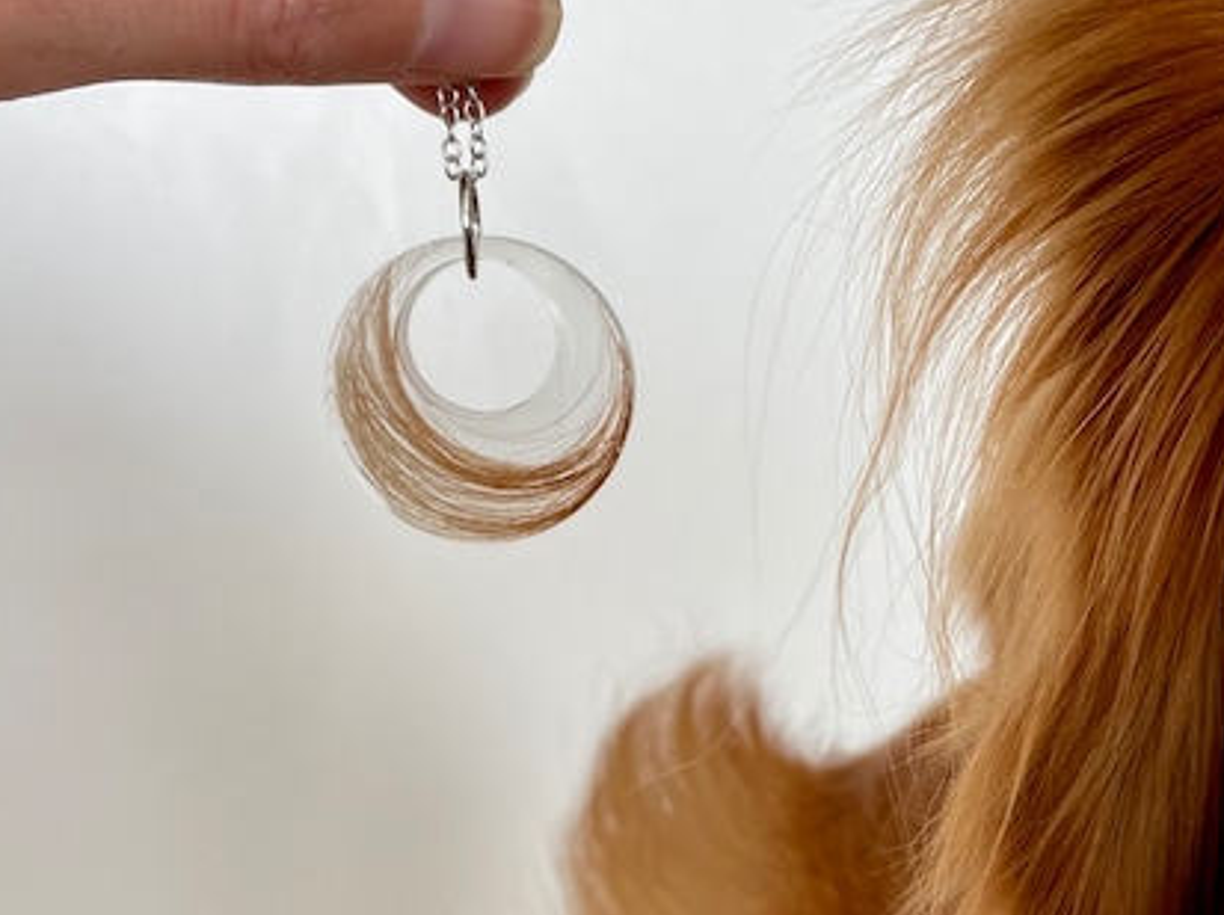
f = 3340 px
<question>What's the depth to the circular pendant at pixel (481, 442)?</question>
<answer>32.2 cm</answer>
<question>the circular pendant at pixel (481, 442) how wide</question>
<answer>2.9 cm</answer>
